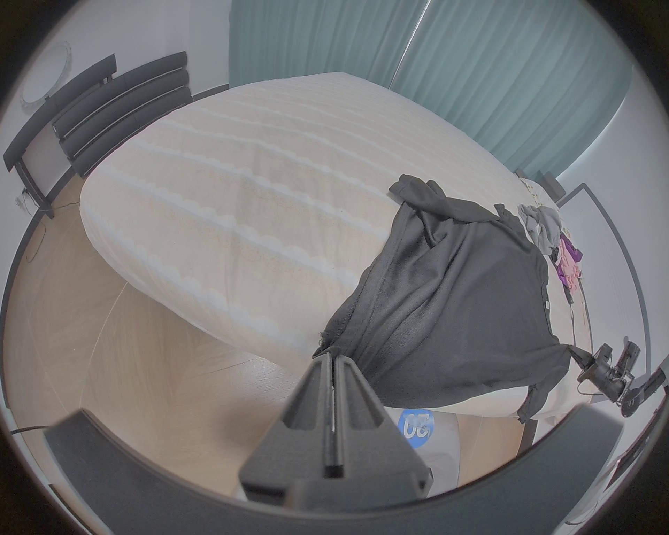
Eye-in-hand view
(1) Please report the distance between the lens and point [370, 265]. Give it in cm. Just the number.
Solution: 20
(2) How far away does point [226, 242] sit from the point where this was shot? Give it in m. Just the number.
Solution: 0.17
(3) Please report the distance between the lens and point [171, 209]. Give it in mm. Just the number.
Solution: 164
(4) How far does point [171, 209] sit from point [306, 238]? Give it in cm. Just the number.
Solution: 17
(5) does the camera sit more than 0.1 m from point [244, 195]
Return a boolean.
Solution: true
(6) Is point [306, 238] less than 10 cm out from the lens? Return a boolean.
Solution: false
